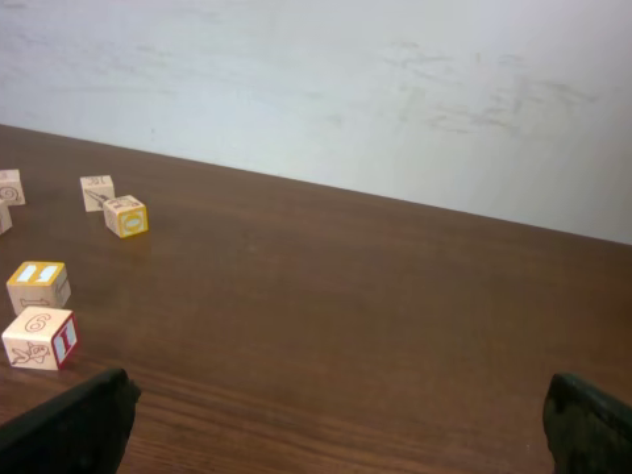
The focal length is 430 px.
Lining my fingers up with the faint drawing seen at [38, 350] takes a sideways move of 196 mm left.
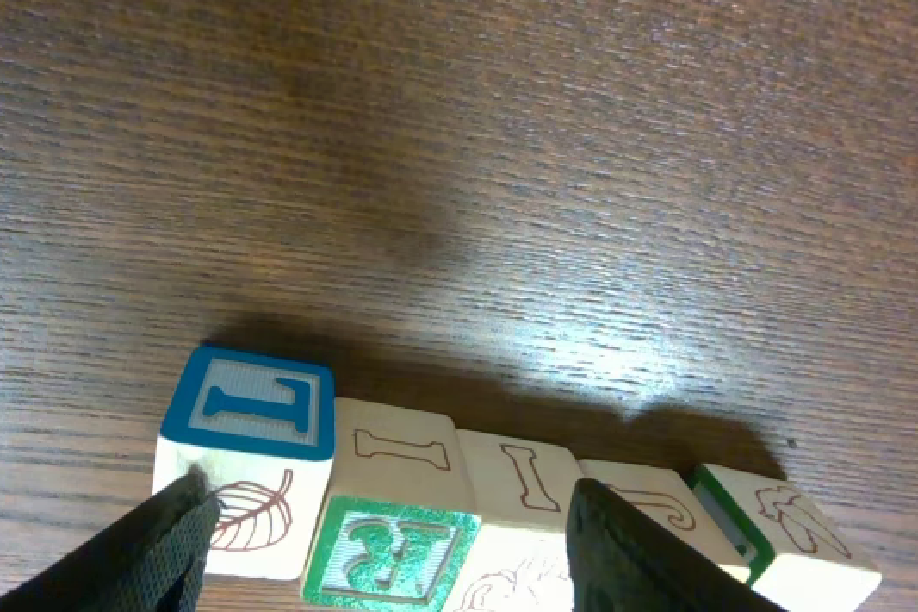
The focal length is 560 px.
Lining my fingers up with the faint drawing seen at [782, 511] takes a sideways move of 97 mm right.
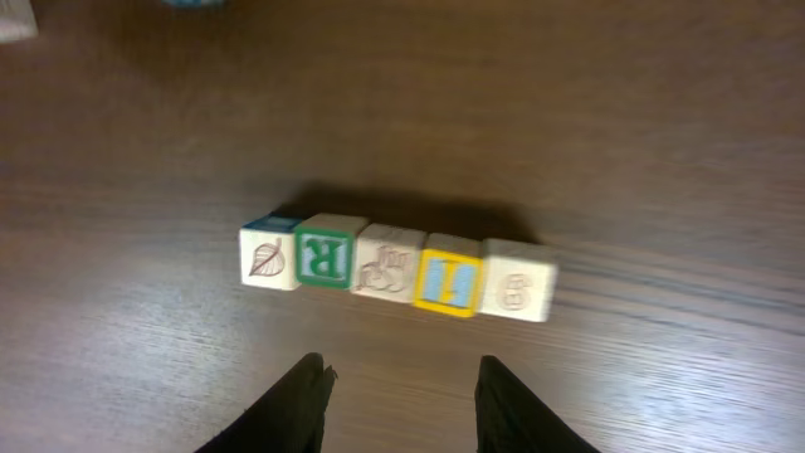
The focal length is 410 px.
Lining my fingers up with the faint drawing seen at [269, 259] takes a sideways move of 66 mm left.
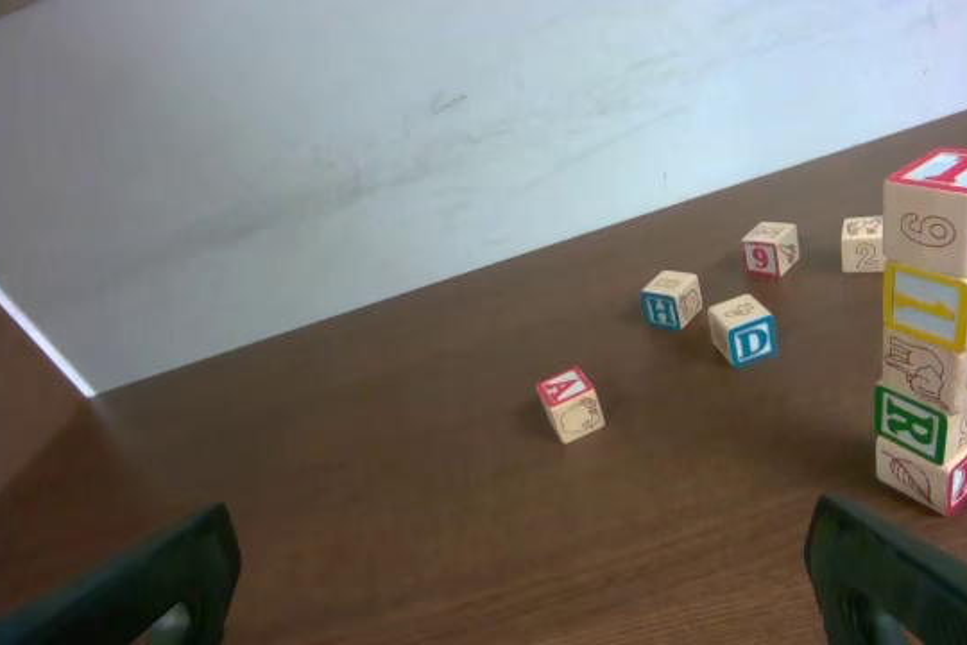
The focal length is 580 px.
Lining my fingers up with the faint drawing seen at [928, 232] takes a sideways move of 134 mm right.
